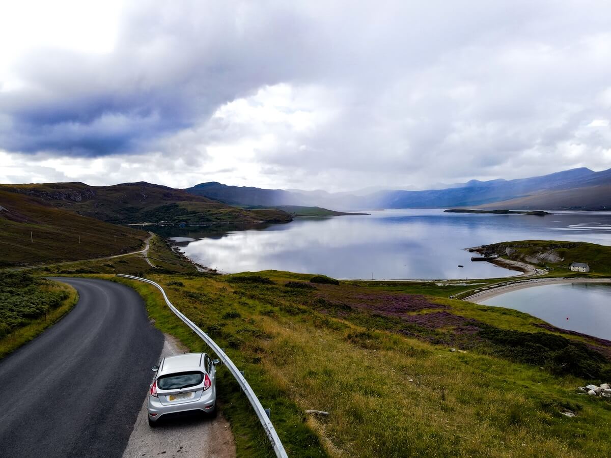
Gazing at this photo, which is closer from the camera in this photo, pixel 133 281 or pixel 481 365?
pixel 481 365

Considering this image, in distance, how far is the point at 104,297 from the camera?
35.1 metres

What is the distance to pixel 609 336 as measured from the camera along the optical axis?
50.4 meters

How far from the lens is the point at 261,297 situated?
39906 mm

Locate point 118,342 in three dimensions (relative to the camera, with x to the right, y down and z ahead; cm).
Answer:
(-1168, 710, 1897)

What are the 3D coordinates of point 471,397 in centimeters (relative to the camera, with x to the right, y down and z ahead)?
(759, 773, 1391)

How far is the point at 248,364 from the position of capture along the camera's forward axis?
47.3 ft

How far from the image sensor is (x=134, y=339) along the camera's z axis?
1958cm

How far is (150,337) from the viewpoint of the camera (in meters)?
19.8

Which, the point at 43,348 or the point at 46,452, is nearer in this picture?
the point at 46,452

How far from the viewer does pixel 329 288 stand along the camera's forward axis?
2515 inches

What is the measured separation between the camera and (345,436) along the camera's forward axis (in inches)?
365

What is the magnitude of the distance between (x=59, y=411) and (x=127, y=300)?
80.7ft

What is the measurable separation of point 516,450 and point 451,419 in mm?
2374

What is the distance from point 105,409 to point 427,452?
11.1m

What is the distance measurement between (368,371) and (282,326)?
408 inches

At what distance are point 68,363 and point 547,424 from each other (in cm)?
2221

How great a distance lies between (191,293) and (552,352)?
33.4 m

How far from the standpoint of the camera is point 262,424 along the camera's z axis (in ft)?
27.8

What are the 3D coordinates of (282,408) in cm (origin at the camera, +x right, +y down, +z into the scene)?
(-80, 622, 1051)

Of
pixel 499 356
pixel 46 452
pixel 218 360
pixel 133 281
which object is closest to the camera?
pixel 46 452

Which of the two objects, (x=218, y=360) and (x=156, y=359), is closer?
(x=218, y=360)

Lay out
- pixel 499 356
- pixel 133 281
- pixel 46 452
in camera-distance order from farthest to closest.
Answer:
1. pixel 133 281
2. pixel 499 356
3. pixel 46 452
